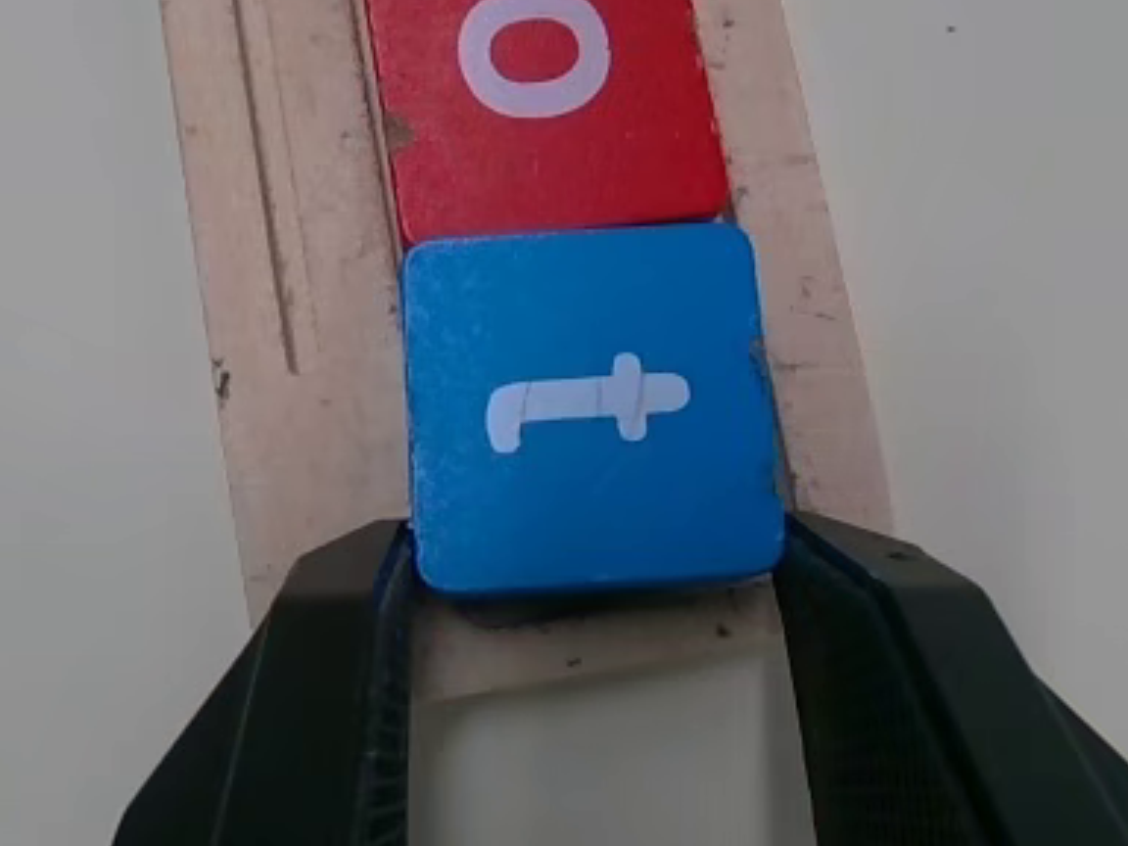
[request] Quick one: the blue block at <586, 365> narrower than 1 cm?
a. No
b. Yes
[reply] a.
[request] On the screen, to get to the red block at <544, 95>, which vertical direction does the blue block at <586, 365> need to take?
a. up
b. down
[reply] a.
